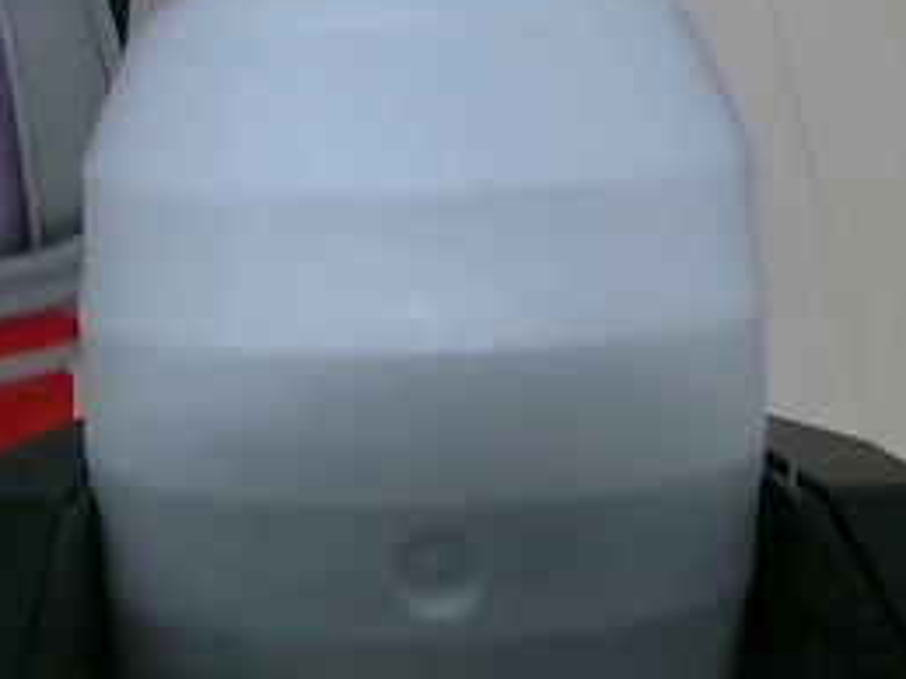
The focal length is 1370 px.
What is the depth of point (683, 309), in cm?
7.7
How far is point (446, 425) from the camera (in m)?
0.07
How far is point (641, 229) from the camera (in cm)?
7.7
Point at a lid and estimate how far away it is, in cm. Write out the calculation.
Position in the image: (428, 173)
Edge pixels: (85, 379), (760, 379)
Span in the image = 760 - 85 = 675 px
Physical span ≈ 4.0 cm
Distance from the camera = focal length × physical span / span in the image = 1370 × 4.0 / 675 = 8.1 cm
